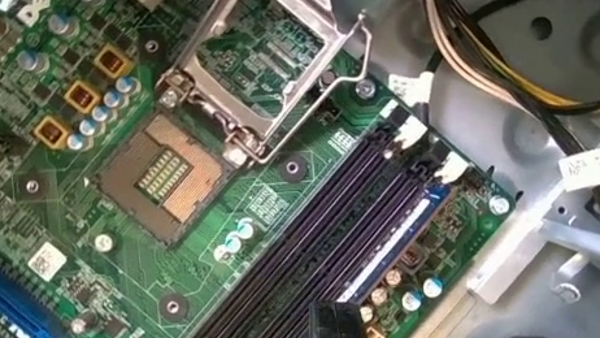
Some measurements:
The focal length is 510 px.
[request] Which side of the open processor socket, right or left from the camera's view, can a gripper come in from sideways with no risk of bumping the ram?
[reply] Left
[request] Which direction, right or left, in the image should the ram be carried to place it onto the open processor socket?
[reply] Left
